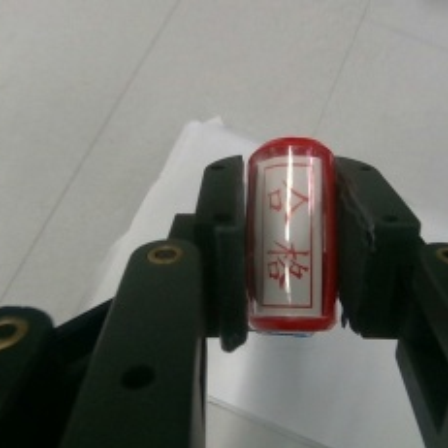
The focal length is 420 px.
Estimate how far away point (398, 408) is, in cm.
16.2
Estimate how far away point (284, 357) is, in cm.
16.3
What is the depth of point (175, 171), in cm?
18.4
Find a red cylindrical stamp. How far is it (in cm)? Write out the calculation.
Location: (289, 198)
Endpoints: (291, 138), (291, 330)
Size in pixels = 330 - 138 = 192 px
Actual size ≈ 4.8 cm
Depth = focal length · actual size / size in pixels = 420 · 4.8 / 192 = 10.5 cm
